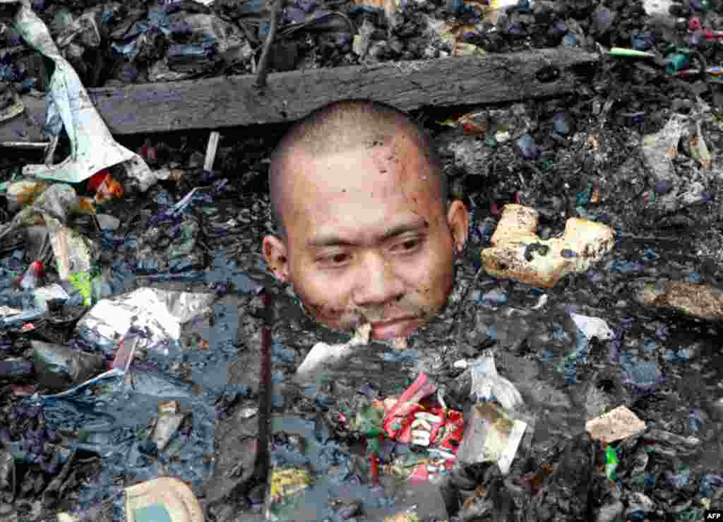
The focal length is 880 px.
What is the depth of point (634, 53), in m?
6.195
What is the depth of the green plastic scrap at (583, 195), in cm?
573.8
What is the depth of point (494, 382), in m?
4.262
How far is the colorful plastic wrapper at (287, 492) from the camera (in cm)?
389.5
